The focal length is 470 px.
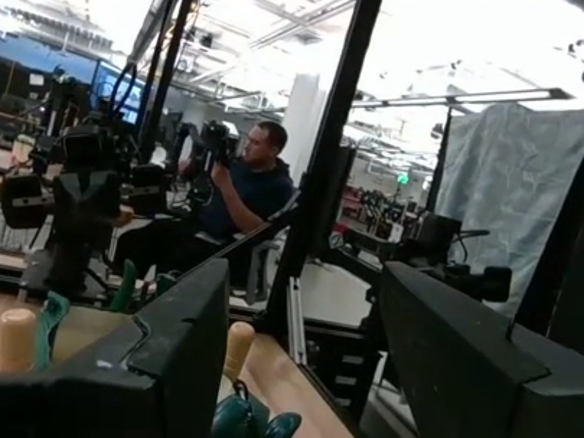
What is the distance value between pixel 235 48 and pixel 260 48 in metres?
0.285

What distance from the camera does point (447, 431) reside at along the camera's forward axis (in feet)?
0.257

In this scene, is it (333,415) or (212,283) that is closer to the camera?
(212,283)

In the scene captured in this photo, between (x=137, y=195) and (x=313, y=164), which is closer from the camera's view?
(x=137, y=195)

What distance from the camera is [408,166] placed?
4.929m

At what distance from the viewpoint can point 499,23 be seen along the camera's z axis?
12.524 ft

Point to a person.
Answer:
(254,175)

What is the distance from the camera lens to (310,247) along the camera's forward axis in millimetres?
855

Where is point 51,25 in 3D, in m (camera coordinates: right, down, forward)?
(-2.646, -2.132, 4.899)

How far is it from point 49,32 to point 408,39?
3.808 metres

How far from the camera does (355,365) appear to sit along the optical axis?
3.019ft

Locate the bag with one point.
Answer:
(231, 421)

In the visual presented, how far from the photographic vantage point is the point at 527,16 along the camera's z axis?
3.630 m

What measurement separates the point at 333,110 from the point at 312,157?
90mm

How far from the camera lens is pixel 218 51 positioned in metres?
5.301

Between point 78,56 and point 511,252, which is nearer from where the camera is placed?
point 511,252

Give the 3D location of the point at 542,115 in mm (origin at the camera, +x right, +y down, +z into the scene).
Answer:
(1204, -498, 2300)

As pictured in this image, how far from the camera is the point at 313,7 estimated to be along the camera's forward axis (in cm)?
472.0

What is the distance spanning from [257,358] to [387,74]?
14.986 feet
